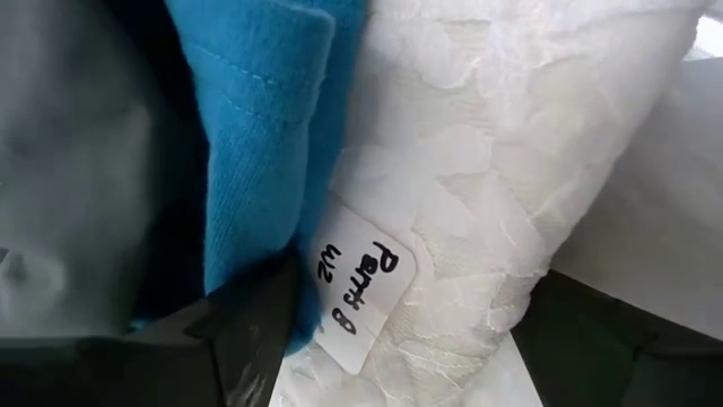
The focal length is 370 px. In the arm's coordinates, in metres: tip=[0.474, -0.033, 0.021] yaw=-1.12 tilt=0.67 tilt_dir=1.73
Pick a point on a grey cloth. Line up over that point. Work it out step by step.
Grey cloth: at (94, 153)
Spot straight below the gripper: (397, 267)
Error right in the picture ≈ -0.079 m
Error up in the picture ≈ 0.033 m
Picture right, in the arm's axes = (cos(yaw), sin(yaw)) = (cos(-1.12), sin(-1.12)) = (0.436, -0.900)
Picture up, in the arm's axes = (-sin(yaw), cos(yaw)) = (0.900, 0.436)
Move = error right * picture right + error up * picture up = -0.079 * (0.436, -0.900) + 0.033 * (0.900, 0.436) = (-0.005, 0.085) m
New position = tip + move = (0.474, -0.033) + (-0.005, 0.085) = (0.469, 0.052) m
Length of the move = sqrt((-0.005)^2 + 0.085^2) = 0.085 m
Lined up already (within 0.02 m)? 0.085 >= 0.02, so no
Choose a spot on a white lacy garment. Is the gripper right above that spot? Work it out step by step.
White lacy garment: at (508, 89)
Spot straight below the gripper: (397, 267)
Error right in the picture ≈ 0.032 m
Error up in the picture ≈ 0.046 m
Picture right, in the arm's axes = (cos(yaw), sin(yaw)) = (cos(-1.12), sin(-1.12)) = (0.436, -0.900)
Picture up, in the arm's axes = (-sin(yaw), cos(yaw)) = (0.900, 0.436)
Move = error right * picture right + error up * picture up = 0.032 * (0.436, -0.900) + 0.046 * (0.900, 0.436) = (0.055, -0.009) m
New position = tip + move = (0.474, -0.033) + (0.055, -0.009) = (0.529, -0.042) m
Length of the move = sqrt(0.055^2 + (-0.009)^2) = 0.056 m
Lined up (within 0.02 m)? 0.056 >= 0.02, so no
